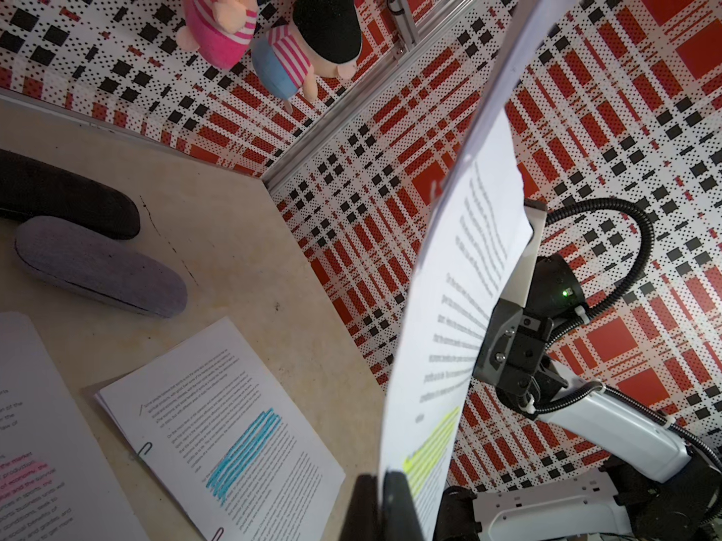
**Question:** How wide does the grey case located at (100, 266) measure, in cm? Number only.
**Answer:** 6.2

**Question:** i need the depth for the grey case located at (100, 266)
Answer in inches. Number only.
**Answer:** 13.7

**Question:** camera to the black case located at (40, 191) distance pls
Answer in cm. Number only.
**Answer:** 33.9

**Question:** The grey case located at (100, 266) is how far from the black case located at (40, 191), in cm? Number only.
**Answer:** 8.7

